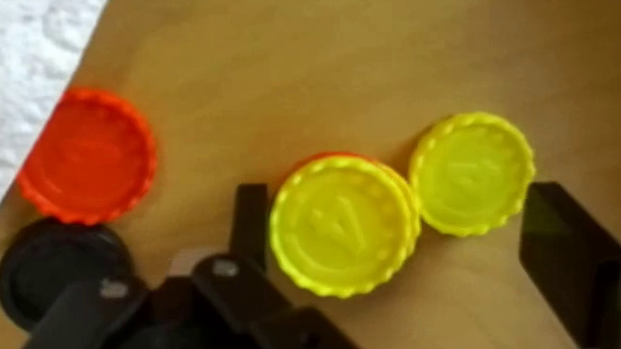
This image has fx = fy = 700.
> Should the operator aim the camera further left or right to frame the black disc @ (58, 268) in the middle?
left
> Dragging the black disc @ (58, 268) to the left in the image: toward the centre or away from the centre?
away from the centre
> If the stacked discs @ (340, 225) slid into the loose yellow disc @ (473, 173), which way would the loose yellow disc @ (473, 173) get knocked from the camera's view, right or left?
right
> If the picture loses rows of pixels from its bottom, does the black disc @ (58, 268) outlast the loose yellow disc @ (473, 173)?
no
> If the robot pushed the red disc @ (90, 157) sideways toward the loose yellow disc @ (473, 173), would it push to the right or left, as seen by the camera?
right
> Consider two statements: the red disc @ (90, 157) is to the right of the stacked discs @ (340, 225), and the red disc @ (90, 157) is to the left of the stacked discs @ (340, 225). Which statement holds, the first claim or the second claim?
the second claim
